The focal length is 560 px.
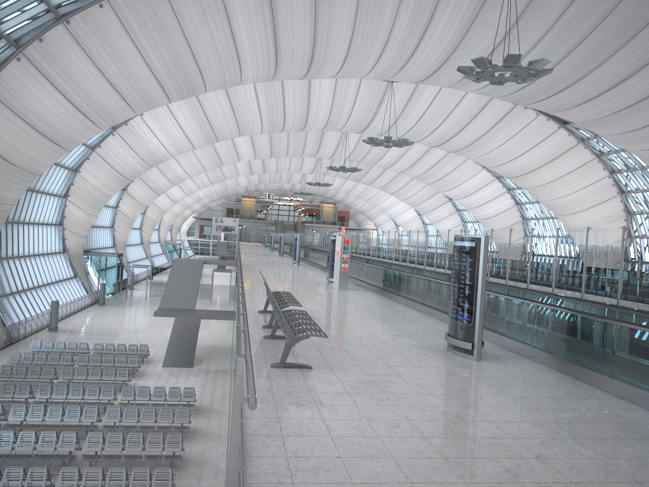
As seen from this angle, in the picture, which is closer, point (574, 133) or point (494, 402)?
point (494, 402)

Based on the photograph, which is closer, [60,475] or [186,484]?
[60,475]

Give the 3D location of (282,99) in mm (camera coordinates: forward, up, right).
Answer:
(44905, 11469, -3367)

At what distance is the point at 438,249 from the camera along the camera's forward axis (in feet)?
58.0

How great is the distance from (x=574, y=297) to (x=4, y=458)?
14.4m

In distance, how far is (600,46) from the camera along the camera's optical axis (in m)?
29.1

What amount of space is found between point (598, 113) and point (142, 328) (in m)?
32.2

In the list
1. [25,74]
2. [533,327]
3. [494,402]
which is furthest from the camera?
[25,74]

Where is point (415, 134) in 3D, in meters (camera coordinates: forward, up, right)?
(51.33, 9.93, 8.31)

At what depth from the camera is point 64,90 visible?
1046 inches

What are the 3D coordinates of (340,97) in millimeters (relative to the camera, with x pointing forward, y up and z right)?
(45380, 11795, 1305)

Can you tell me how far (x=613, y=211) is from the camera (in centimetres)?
5111

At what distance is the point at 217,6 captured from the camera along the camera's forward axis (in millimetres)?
25527

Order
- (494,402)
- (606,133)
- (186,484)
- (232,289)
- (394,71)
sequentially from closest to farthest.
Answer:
(494,402) < (186,484) < (394,71) < (606,133) < (232,289)

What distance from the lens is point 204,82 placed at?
3075 centimetres

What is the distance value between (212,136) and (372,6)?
2443 cm

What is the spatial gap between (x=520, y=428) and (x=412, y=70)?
30360 mm

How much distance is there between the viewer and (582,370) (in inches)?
294

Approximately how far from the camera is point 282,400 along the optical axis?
5739 millimetres

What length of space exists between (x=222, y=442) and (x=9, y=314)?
21211 mm

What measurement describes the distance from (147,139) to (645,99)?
114 feet

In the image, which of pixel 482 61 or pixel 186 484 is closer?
pixel 186 484

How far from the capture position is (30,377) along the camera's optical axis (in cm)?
2216
